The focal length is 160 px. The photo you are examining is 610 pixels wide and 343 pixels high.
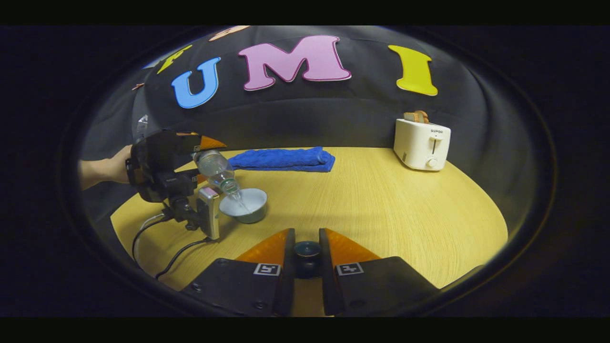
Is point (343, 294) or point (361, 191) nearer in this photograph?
point (343, 294)

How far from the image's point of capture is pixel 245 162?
1.637 ft

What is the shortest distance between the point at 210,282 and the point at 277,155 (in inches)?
20.19

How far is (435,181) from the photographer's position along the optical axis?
30.8cm

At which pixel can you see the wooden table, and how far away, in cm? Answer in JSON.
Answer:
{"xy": [381, 205], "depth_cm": 27.7}

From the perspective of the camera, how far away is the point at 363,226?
0.24 m

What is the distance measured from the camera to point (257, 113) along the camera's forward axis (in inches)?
22.04

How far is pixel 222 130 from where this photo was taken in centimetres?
65.7

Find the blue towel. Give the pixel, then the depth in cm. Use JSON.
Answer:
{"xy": [281, 159], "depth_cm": 49.5}

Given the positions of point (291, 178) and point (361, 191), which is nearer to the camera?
point (361, 191)

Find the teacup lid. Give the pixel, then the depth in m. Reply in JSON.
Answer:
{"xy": [307, 248], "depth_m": 0.114}

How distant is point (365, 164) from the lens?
458mm

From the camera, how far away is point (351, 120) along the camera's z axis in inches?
20.19

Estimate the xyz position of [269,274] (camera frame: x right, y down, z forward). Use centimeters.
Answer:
(-1.7, 5.1, 6.7)

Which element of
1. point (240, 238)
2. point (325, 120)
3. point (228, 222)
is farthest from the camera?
point (325, 120)

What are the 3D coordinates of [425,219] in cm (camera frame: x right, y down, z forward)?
(22.6, 6.8, 21.4)

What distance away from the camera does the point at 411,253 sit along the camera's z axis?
0.539 feet

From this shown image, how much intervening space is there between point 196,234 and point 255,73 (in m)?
0.60

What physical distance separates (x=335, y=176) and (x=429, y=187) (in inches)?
10.08

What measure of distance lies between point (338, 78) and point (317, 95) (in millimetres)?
106
